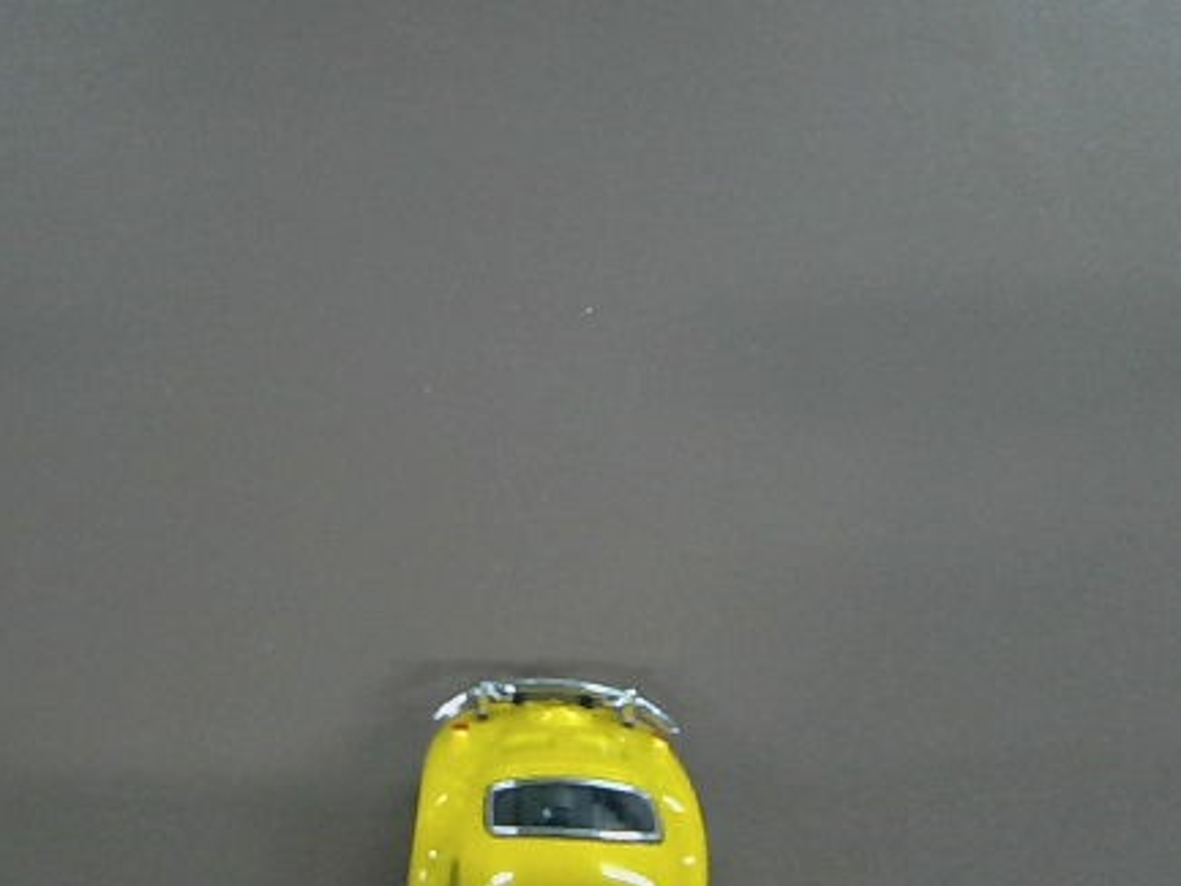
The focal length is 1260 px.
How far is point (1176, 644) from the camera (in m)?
0.238
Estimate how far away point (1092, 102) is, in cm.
29.7
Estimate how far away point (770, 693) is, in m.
0.230
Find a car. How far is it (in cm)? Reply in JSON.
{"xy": [560, 841], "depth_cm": 18.6}
